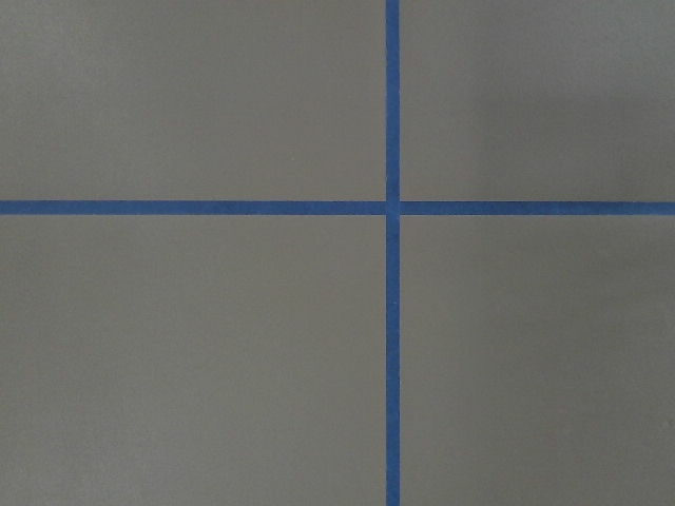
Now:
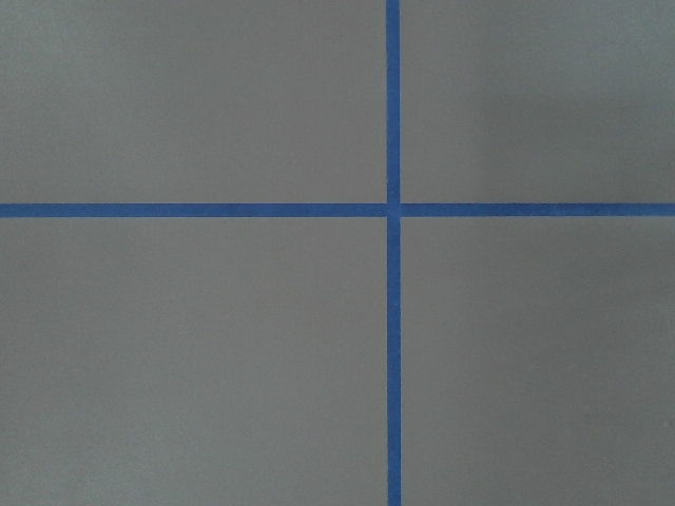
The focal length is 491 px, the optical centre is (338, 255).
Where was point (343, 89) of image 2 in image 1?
[342, 85]
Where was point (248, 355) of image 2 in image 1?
[246, 354]
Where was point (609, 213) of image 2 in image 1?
[608, 212]
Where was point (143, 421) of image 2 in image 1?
[140, 420]
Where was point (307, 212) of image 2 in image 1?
[306, 210]
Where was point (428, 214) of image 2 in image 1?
[428, 212]
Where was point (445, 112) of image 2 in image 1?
[445, 109]
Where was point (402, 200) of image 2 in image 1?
[401, 198]
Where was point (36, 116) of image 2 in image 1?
[31, 112]
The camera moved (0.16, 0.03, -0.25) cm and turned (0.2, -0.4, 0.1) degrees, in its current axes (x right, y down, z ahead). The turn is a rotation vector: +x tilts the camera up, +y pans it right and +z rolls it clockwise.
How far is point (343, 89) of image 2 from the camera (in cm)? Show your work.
In image 1: (342, 85)
Lens distortion: small
Corrected for the turn = (342, 85) rotated by (-0.2, 0.4, -0.1) degrees = (345, 87)
Disparity in x = 345 - 343 = 2 px, too small to triangulate
Depth ≈ 35.2 cm
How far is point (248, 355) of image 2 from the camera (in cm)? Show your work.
In image 1: (246, 354)
Lens distortion: small
Corrected for the turn = (246, 354) rotated by (-0.2, 0.4, -0.1) degrees = (250, 356)
Disparity in x = 250 - 248 = 2 px, too small to triangulate
Depth ≈ 35.1 cm
